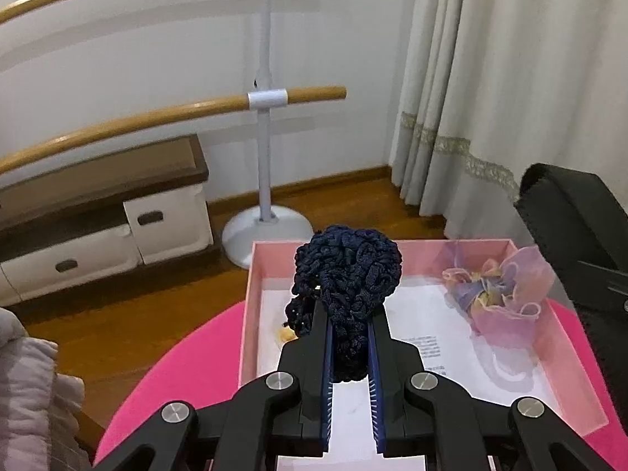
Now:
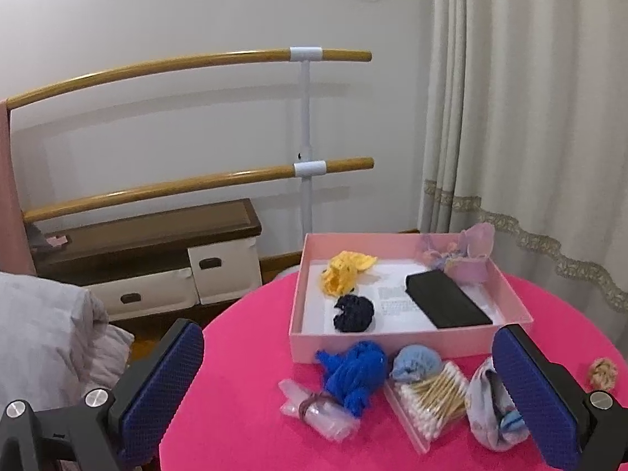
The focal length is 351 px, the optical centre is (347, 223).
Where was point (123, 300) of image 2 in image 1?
[58, 269]
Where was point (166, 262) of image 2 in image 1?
[102, 220]
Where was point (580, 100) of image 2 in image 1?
[610, 56]
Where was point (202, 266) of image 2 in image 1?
[141, 222]
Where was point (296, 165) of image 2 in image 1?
[251, 97]
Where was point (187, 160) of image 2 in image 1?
[123, 93]
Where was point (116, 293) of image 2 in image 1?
[50, 261]
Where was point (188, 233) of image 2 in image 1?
[127, 183]
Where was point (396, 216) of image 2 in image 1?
[367, 150]
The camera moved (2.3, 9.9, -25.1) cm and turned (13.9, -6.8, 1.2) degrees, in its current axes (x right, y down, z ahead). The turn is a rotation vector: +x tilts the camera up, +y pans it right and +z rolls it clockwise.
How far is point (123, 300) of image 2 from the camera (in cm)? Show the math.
Match in image 1: (58, 269)
Lens distortion: too large to triangulate
Estimated depth ≈ 129.5 cm
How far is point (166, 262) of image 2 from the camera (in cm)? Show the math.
Match in image 1: (102, 220)
Lens distortion: too large to triangulate
Estimated depth ≈ 134.9 cm
